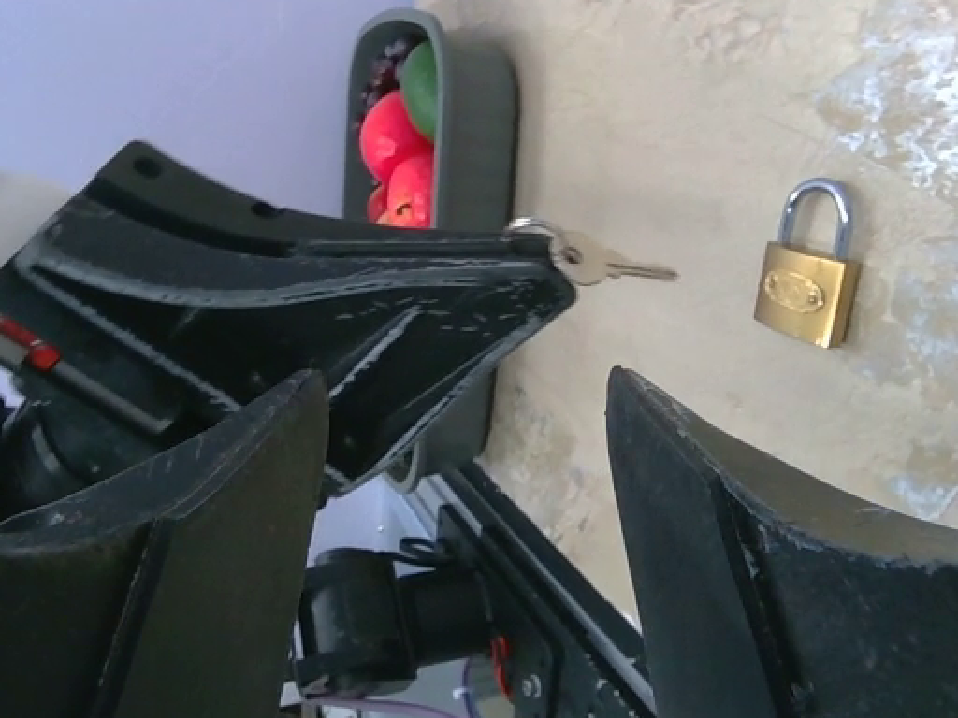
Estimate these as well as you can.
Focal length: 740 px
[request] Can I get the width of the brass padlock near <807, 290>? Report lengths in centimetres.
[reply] I'd put it at 3.5 cm.
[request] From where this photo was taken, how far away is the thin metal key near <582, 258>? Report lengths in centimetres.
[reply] 17.2 cm, roughly.
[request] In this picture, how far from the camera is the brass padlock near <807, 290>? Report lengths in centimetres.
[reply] About 26.0 cm.
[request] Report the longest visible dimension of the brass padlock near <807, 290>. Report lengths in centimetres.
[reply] That's around 5.7 cm.
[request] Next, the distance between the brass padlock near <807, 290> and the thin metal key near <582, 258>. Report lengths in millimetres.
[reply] Approximately 129 mm.
